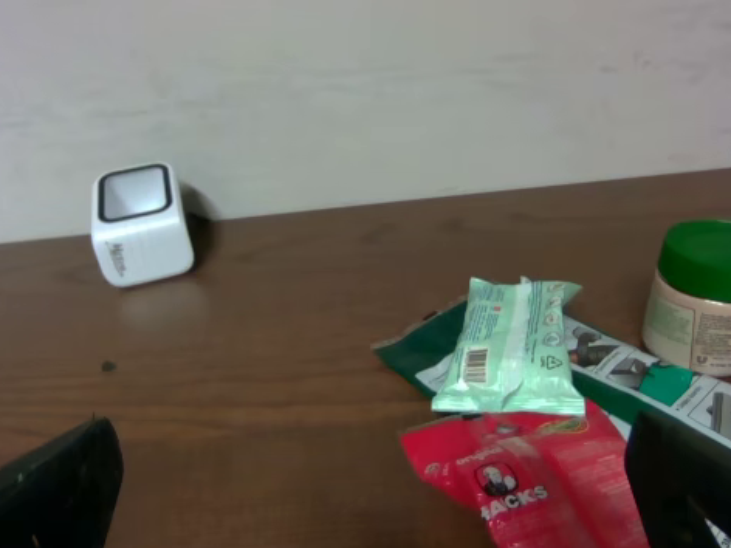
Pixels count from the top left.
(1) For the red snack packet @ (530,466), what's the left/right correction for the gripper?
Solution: right: 73 millimeters
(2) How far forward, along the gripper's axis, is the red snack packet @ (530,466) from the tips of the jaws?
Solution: 98 millimeters
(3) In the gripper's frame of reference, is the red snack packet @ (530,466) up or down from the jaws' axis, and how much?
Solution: down: 100 millimeters
